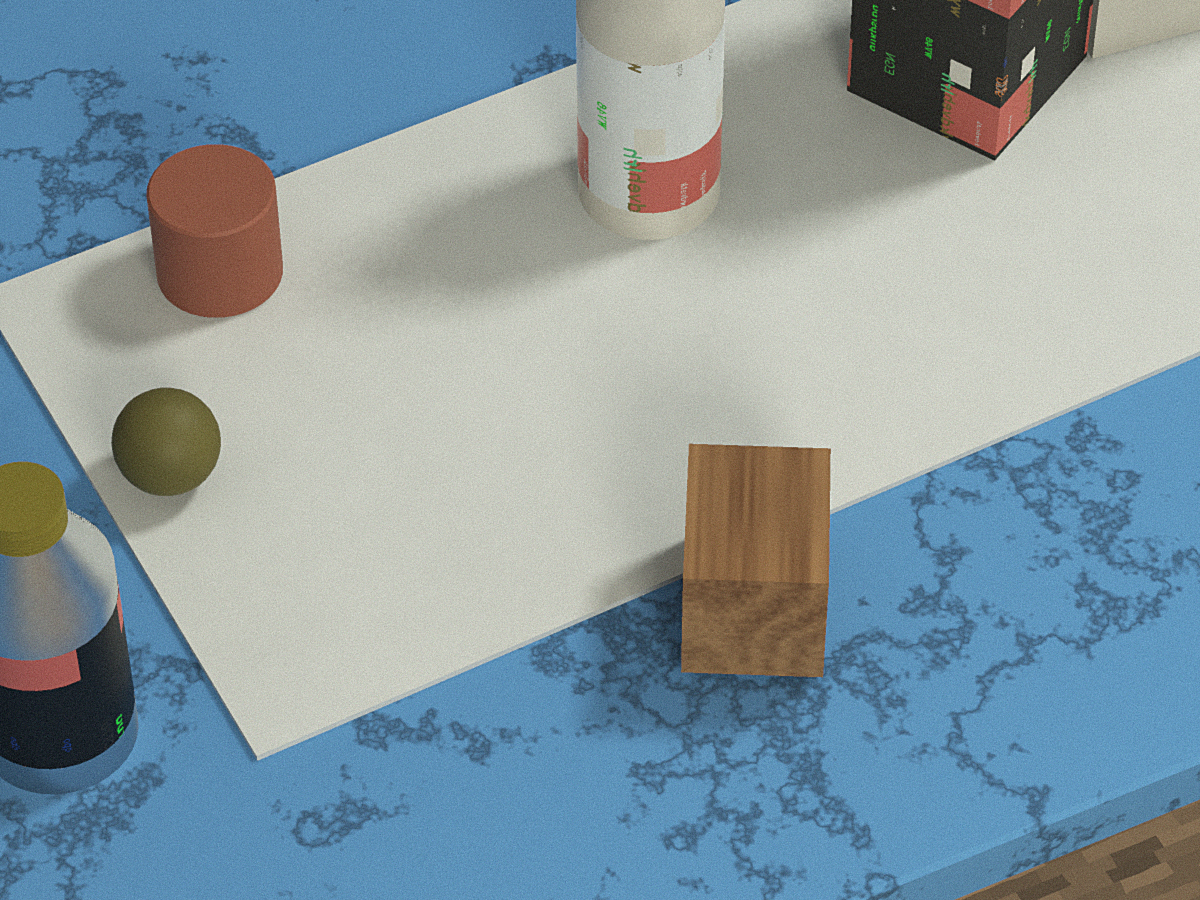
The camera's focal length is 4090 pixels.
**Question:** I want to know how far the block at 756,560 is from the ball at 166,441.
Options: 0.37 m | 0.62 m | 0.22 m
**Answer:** 0.22 m

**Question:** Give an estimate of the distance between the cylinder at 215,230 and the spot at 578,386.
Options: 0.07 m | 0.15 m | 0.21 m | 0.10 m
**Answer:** 0.15 m

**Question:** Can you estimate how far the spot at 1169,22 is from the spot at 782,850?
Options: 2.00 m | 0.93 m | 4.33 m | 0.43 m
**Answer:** 0.43 m

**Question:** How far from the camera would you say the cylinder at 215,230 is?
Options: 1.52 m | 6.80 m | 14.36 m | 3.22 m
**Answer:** 1.52 m

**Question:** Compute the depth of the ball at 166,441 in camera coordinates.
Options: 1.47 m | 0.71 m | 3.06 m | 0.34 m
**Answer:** 1.47 m

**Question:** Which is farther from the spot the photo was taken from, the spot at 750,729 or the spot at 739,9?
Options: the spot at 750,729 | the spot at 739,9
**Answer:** the spot at 739,9

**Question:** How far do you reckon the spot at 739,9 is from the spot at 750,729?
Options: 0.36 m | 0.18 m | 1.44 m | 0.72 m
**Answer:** 0.36 m

